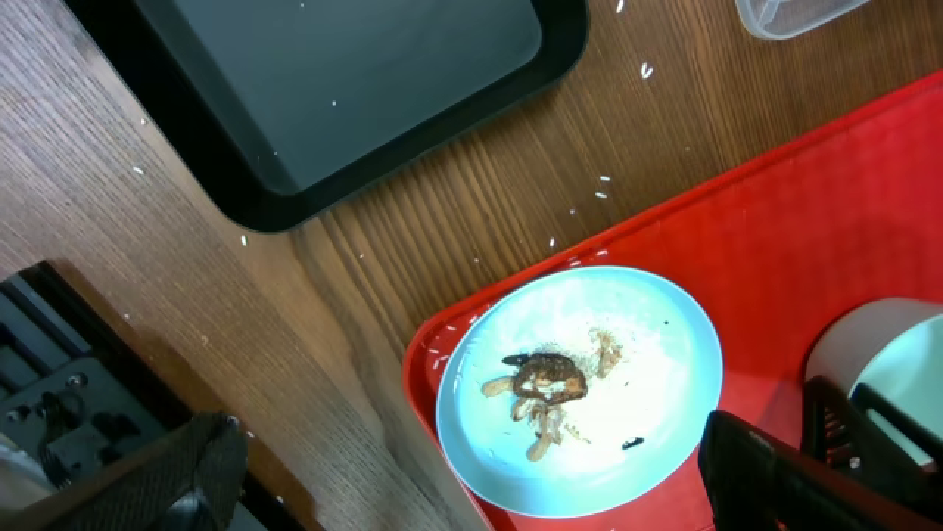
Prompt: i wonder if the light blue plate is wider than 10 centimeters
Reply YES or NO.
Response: YES

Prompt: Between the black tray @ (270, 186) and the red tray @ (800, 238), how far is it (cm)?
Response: 32.2 centimeters or so.

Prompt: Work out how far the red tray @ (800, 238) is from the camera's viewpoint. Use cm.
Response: 30.4 centimeters.

